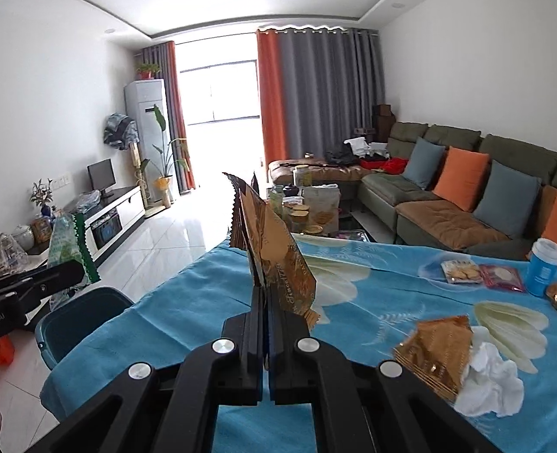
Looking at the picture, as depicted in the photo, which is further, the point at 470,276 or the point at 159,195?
the point at 159,195

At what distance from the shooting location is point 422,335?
8.28 inches

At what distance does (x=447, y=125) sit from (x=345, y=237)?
197.0cm

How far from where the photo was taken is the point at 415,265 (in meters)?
0.36

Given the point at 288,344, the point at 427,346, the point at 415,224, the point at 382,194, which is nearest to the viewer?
the point at 288,344

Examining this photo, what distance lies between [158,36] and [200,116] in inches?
55.77

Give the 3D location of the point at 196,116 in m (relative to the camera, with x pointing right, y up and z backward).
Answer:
(-1.209, 1.644, -3.613)

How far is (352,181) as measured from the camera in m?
2.33

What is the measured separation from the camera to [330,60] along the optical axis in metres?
3.14

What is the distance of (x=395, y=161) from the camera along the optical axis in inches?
93.70

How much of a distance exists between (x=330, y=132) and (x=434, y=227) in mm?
2636

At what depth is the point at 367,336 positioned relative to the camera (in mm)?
255

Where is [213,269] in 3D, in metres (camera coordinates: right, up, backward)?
(-0.097, -0.064, -0.389)

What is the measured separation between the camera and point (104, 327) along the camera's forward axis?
26.0 cm

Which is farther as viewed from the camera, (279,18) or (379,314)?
(279,18)

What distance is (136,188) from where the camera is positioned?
2615mm

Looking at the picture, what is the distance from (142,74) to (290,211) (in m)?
3.11

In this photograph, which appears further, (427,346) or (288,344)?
(427,346)

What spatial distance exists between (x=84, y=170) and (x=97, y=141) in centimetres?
43.6

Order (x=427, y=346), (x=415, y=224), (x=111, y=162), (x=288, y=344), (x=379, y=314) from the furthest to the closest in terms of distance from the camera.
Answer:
1. (x=111, y=162)
2. (x=415, y=224)
3. (x=379, y=314)
4. (x=427, y=346)
5. (x=288, y=344)

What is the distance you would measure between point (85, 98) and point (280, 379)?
3.11 meters

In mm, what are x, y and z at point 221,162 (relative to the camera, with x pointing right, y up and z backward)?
(-861, 981, -3910)

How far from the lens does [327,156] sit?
291.3 centimetres
